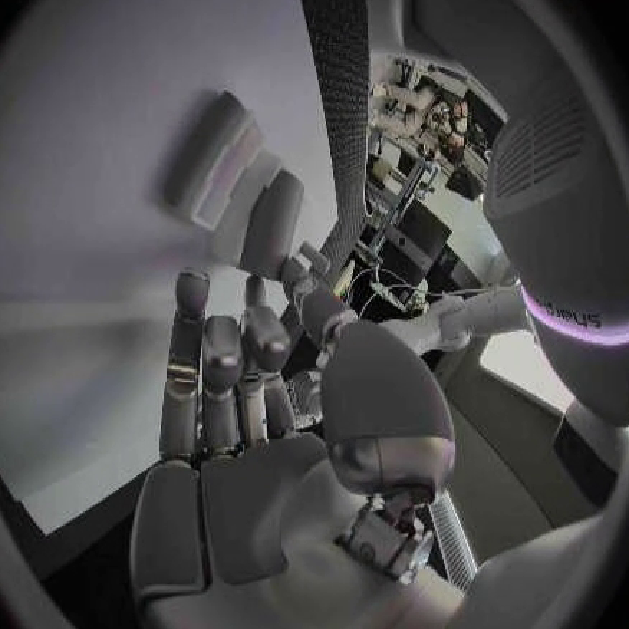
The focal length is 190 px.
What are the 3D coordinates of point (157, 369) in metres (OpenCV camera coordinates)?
(-0.133, 0.037, 0.126)

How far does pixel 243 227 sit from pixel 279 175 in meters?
0.04

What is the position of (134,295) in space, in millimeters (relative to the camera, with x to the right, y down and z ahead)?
(-104, -10, 81)

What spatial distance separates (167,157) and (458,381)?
3080mm

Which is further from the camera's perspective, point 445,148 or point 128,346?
point 445,148

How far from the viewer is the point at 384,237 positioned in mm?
1162

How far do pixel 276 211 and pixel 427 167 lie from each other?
1312mm

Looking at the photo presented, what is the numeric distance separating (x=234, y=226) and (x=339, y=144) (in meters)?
0.16

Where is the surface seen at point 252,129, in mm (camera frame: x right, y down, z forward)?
(-32, -80, 83)

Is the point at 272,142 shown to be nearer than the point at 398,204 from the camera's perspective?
Yes

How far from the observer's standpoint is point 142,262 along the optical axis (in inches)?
3.08

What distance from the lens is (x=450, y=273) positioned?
2.43 metres

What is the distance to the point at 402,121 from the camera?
63.21 inches

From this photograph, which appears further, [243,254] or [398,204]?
[398,204]

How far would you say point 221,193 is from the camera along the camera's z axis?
0.09 meters

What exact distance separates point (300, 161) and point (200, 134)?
0.345 feet

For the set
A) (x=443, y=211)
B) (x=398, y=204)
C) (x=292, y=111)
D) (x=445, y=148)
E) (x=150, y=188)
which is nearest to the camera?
(x=150, y=188)

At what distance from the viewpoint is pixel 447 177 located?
219.4 centimetres

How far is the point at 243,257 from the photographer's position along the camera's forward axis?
13.0 centimetres

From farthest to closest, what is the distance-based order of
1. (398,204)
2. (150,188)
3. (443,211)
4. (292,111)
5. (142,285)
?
(443,211) > (398,204) > (292,111) > (142,285) > (150,188)

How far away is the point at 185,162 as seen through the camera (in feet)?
0.23

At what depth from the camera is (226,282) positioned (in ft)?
0.53

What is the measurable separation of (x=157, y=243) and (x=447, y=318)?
584 mm
